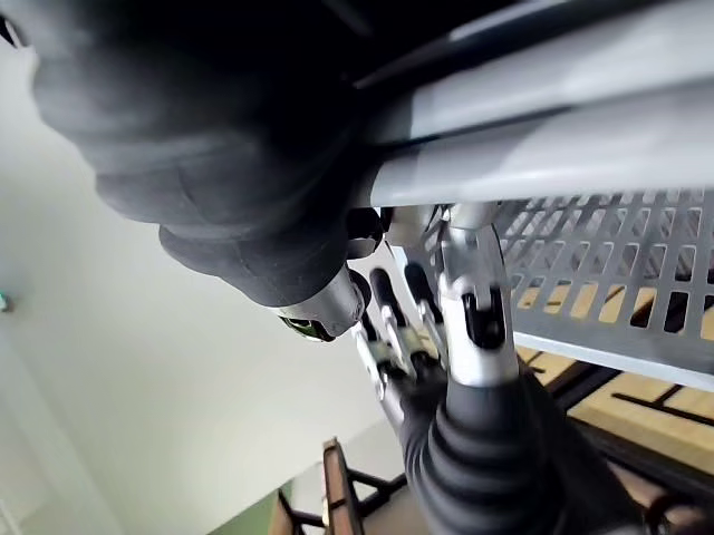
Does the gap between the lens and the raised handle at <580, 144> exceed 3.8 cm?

yep

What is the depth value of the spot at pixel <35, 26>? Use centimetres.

about 3.8 cm

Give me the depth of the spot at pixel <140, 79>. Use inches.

about 1.6 in

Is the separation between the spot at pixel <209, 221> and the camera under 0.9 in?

nope

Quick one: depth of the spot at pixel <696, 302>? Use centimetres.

about 19.1 cm

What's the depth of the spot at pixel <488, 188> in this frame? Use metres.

about 0.060 m

